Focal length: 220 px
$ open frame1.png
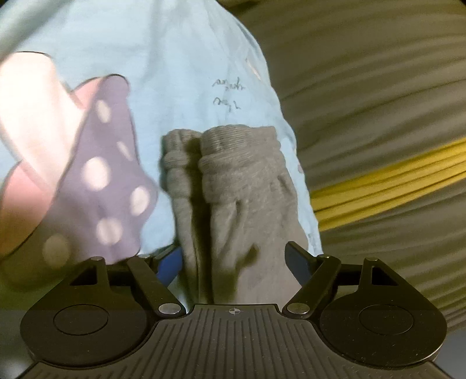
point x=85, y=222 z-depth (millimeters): 90
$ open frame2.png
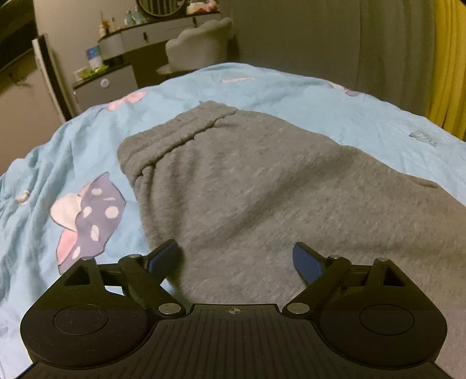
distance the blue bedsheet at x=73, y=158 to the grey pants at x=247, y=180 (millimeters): 302
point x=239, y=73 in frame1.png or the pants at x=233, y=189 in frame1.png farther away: point x=239, y=73 in frame1.png
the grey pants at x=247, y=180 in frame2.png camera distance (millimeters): 177
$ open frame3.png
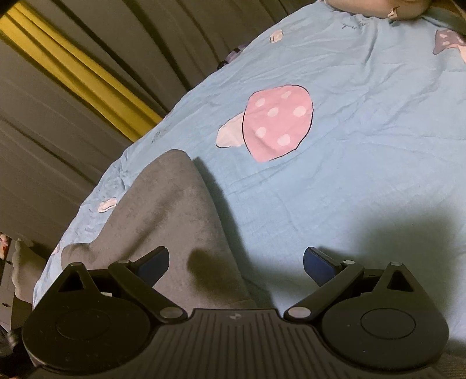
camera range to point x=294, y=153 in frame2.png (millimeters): 184
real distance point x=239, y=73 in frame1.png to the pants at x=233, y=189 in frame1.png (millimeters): 262
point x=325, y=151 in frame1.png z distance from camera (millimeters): 1154
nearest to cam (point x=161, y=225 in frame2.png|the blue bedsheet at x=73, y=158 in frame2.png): point x=161, y=225 in frame2.png
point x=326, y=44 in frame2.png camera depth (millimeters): 902
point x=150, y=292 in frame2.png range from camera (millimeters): 69
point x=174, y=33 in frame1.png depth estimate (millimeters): 187
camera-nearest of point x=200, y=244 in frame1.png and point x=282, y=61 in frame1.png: point x=200, y=244 in frame1.png
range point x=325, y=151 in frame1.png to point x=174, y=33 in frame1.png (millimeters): 1133
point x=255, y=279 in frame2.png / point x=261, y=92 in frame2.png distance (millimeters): 342
